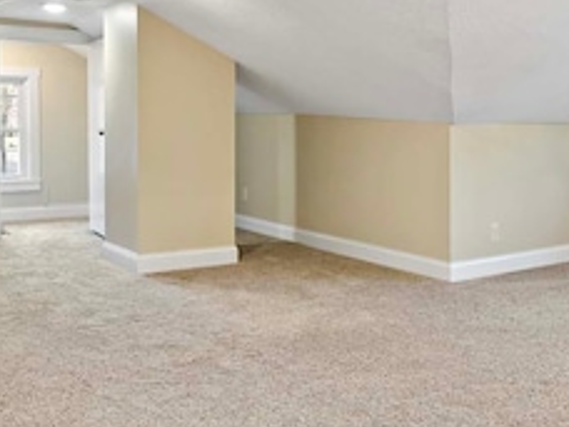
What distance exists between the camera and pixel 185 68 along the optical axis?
6067mm

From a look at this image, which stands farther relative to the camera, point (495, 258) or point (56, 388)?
point (495, 258)

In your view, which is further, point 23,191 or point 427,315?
point 23,191

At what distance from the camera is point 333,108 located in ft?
21.3

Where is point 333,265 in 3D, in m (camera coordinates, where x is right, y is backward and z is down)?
(0.39, -6.21, 0.38)

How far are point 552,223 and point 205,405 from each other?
365 centimetres

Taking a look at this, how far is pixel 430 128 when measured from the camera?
18.5 ft

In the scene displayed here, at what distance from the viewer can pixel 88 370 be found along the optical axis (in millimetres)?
3918

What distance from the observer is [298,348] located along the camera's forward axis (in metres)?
4.16

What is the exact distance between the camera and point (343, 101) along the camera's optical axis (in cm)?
614

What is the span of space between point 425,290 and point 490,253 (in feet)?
2.51

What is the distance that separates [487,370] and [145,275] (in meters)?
2.95

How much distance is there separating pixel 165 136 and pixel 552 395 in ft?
11.7

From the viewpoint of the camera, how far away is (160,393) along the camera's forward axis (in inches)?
141

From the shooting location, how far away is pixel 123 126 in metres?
6.22

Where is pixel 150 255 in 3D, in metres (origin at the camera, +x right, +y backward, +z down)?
(-0.93, -6.07, 0.29)

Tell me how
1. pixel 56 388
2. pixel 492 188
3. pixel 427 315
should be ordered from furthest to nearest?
pixel 492 188
pixel 427 315
pixel 56 388

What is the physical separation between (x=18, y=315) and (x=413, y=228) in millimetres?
2662

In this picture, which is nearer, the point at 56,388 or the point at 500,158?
the point at 56,388

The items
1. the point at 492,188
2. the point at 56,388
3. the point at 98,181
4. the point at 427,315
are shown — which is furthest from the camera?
the point at 98,181

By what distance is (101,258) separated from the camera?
261 inches

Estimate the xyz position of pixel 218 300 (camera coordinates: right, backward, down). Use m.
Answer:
(-0.39, -5.20, 0.53)

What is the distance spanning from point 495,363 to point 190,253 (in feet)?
9.72
